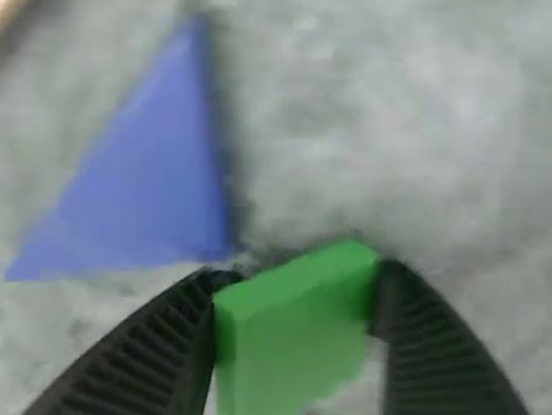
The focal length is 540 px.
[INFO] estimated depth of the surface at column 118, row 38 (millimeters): 104
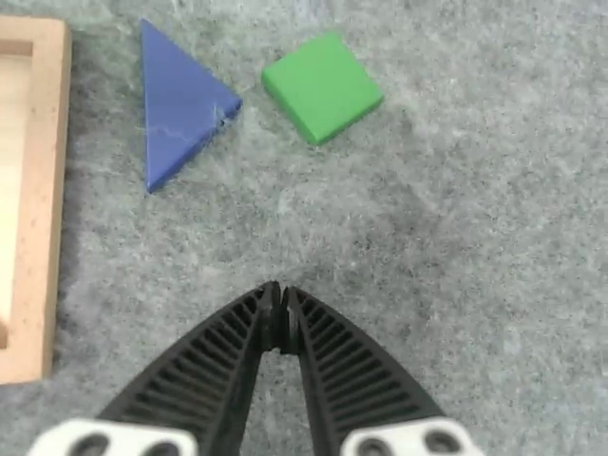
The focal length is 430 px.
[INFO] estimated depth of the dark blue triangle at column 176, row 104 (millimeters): 162
